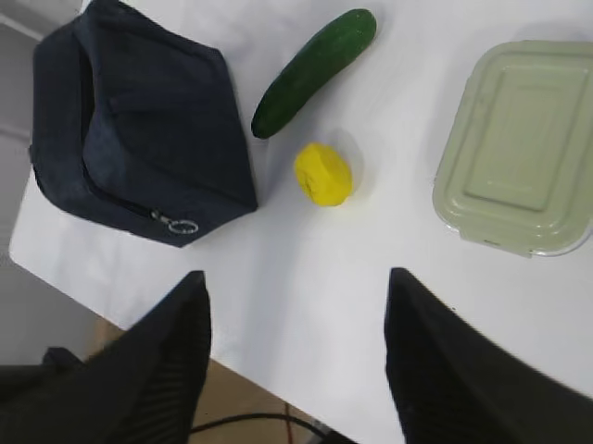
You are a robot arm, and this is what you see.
Q1. What is the distance between the camera and pixel <463, 125>?
A1. around 343 millimetres

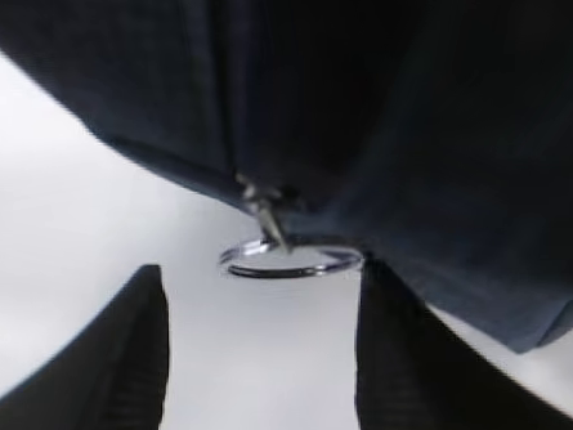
Q2. What is the distance between the camera and pixel <520, 417>?
A2. around 73 millimetres

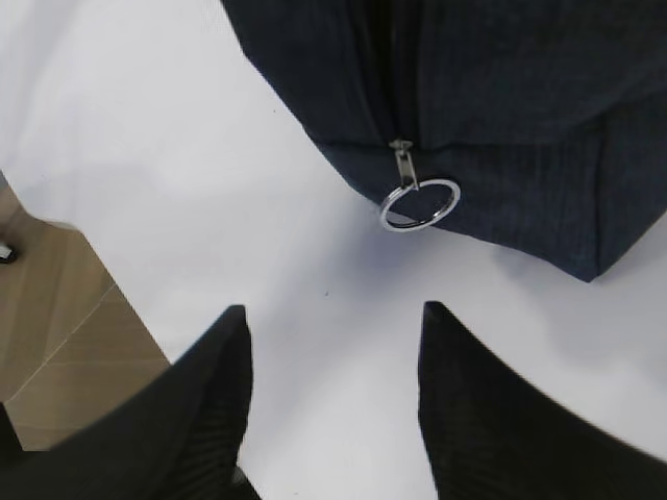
Q3. What is the distance between the camera and pixel <537, 97>?
A3. around 119 millimetres

